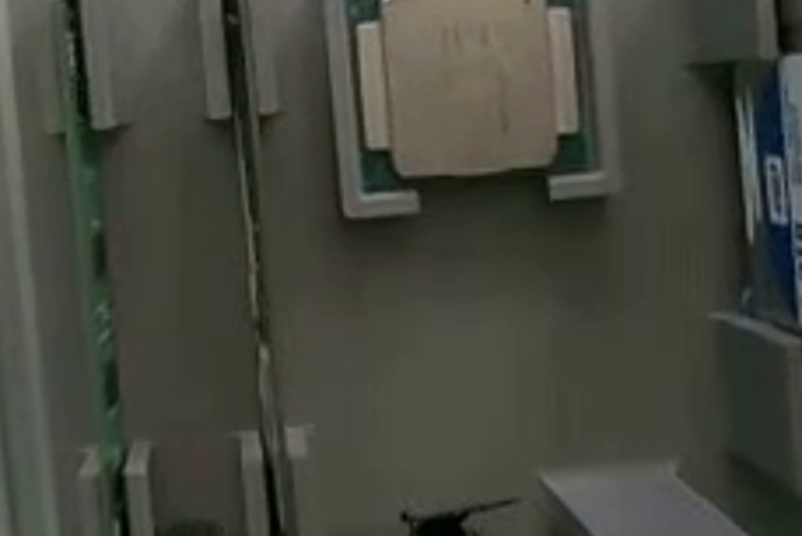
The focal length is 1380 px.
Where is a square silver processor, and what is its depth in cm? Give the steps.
Location: (464, 54)
Opposite edges: (382, 86), (556, 72)
Apparent size = √((556 - 382)² + (86 - 72)²) = 175 px
Real size ≈ 4.0 cm
Distance = focal length · real size / apparent size = 1380 · 4.0 / 175 = 31.5 cm
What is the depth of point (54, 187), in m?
0.326
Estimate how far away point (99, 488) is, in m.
0.305
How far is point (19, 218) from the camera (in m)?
0.330
